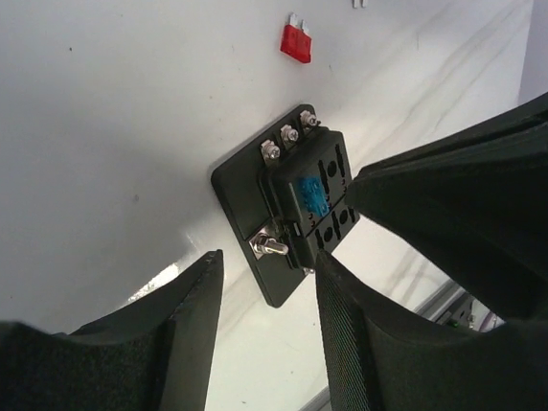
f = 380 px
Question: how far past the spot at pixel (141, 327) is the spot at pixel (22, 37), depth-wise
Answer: about 2.5 cm

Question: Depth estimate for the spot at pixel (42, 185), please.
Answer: about 11.2 cm

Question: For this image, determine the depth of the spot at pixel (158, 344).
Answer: about 7.5 cm

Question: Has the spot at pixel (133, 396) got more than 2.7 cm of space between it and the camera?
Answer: yes

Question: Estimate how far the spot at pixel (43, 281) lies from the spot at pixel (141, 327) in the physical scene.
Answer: about 6.0 cm

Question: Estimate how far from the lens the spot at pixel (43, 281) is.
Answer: about 11.6 cm

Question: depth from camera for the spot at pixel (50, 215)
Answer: about 11.5 cm

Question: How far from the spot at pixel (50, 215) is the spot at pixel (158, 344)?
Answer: about 6.6 cm

